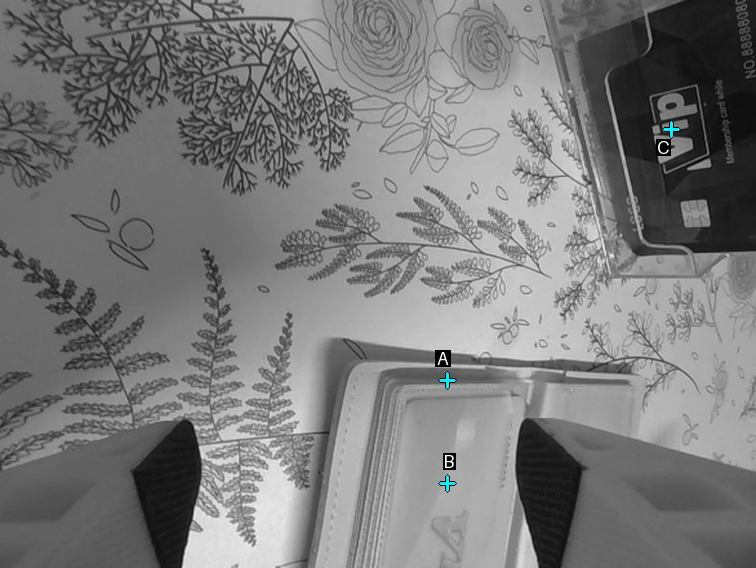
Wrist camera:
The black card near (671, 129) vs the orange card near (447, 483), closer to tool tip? The orange card
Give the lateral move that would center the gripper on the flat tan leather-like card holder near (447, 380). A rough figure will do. Right 28 mm
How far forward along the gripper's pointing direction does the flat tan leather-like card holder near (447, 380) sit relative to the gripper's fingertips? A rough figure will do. About 53 mm
